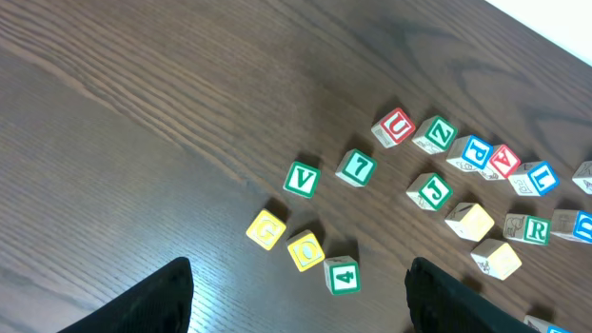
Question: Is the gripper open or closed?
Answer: The gripper is open.

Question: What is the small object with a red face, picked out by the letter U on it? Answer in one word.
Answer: Cube

Question: What distance separates the spot at pixel (523, 76) from the camera (mm)?
Answer: Approximately 384 mm.

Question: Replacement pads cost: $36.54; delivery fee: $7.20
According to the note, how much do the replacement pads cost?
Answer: The replacement pads cost $36.54.

Question: depth of the spot at pixel (503, 114)
Report lengths in mm.
Answer: Approximately 377 mm.

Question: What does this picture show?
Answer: Small cubes with coloured faces, many bearing letters, are scattered on a dark wood-grain surface in front of two black gripper fingers.

Question: Give the 3D distance separating the spot at pixel (470, 225) and the yellow cubes at pixel (305, 249). Report lengths in mm.
Answer: Approximately 181 mm.

Question: Estimate depth: the yellow cubes at pixel (305, 249). Report lengths in mm.
Answer: Approximately 310 mm.

